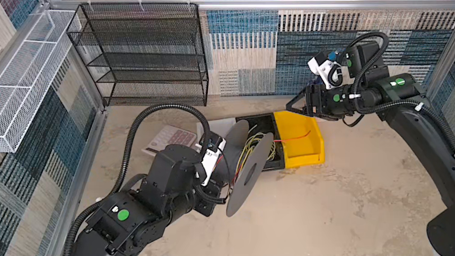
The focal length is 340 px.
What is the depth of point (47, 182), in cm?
94.0
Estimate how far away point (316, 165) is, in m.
1.044
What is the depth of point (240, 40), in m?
1.107
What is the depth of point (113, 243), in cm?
43.6
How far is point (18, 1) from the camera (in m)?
0.856
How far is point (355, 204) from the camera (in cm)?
96.9
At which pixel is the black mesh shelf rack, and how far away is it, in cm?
(141, 50), 112.2 cm
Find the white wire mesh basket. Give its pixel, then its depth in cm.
(0, 122), 71.5 cm
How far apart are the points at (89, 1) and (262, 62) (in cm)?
54.7
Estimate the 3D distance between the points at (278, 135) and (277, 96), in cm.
28.3
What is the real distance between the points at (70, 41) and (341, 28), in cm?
78.6
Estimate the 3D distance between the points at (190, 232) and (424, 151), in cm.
62.6
